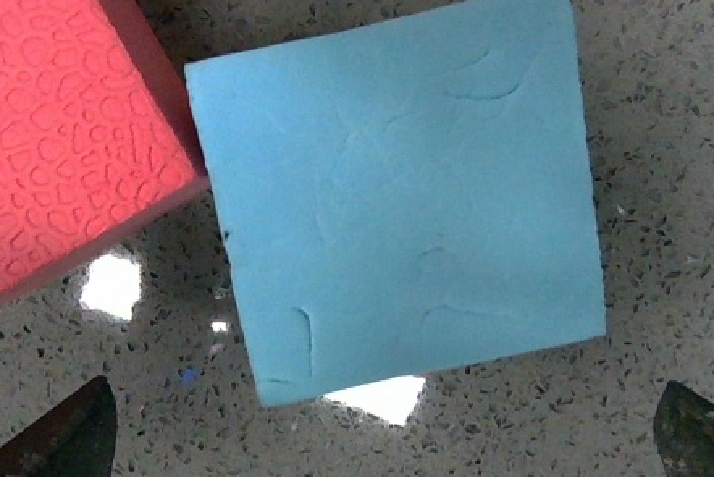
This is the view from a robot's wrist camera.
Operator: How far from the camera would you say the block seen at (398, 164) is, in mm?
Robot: 105 mm
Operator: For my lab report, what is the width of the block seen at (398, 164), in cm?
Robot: 6.1 cm
